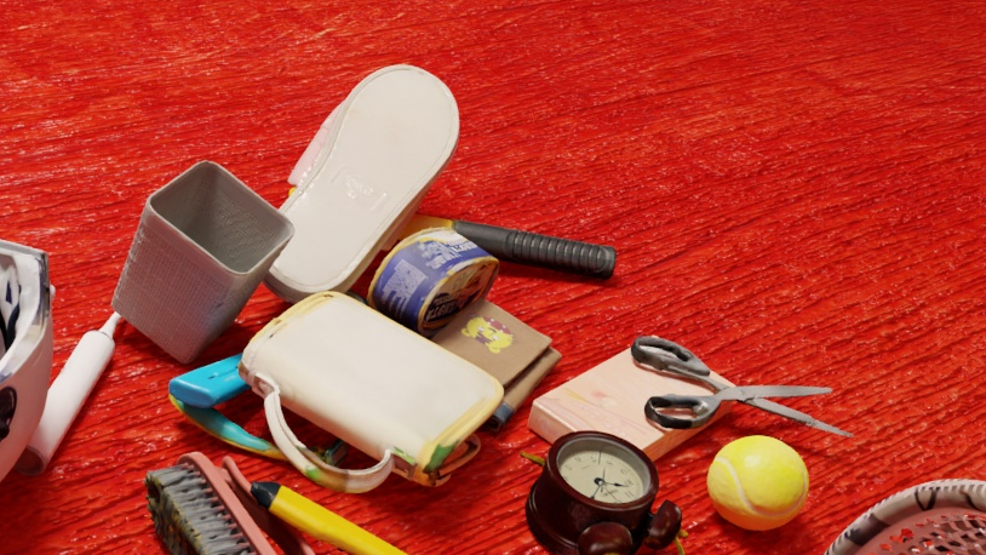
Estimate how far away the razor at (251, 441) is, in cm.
77.7
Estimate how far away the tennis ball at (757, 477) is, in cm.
76.5
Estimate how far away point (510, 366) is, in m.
0.848
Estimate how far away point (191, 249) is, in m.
0.793
